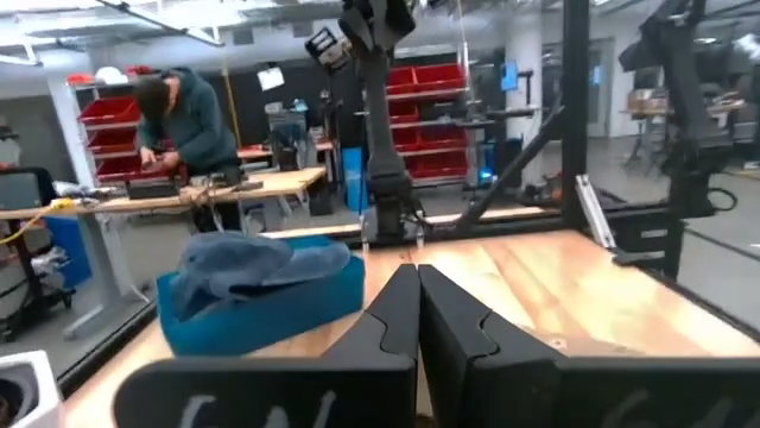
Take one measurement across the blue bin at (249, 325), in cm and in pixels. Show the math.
Physical size ~ 25.4 cm
Edges: (160, 318), (362, 300)
Apparent size = sqrt((362 - 160)**2 + (318 - 300)**2) = 203 px
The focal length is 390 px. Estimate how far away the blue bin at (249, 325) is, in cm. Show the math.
Distance from the camera = focal length * physical size / apparent size = 390 * 25.4 / 203 = 48.8 cm
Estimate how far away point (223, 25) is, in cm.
490.0
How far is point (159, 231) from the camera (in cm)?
437.8
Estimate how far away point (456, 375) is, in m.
0.067
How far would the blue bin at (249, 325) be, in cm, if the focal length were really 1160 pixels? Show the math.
Distance from the camera = focal length * physical size / apparent size = 1160 * 25.4 / 203 = 145.1 cm
